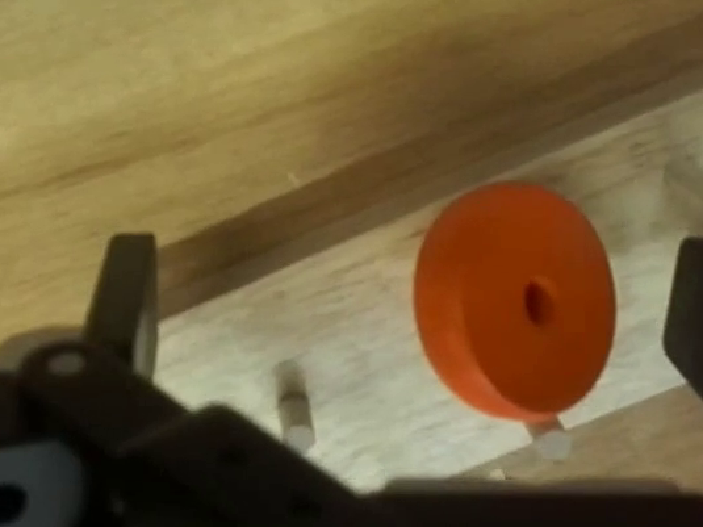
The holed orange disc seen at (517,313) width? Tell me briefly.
The width of the holed orange disc seen at (517,313) is 0.030m.

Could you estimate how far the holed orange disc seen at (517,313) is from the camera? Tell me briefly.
The holed orange disc seen at (517,313) has a depth from the camera of 0.147m.

